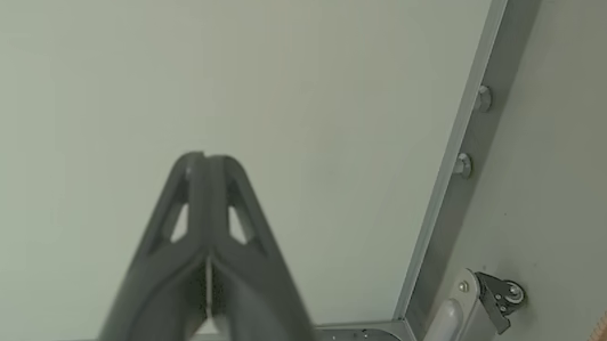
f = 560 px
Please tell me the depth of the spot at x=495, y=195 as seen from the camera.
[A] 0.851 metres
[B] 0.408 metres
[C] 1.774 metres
A

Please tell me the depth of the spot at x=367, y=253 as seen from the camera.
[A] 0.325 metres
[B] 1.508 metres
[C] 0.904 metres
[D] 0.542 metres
C

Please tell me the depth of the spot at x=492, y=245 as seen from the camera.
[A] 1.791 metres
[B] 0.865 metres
B

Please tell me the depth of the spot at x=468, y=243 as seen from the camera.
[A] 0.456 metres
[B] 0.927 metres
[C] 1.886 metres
B

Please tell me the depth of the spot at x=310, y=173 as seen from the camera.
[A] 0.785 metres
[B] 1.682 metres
A

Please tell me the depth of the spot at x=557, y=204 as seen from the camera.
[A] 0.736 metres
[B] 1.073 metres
A

